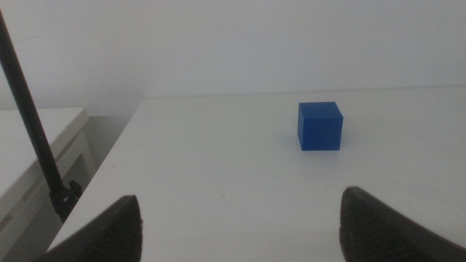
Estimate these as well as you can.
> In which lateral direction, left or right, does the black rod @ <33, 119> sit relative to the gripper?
left
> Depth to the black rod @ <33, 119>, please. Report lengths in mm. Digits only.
418
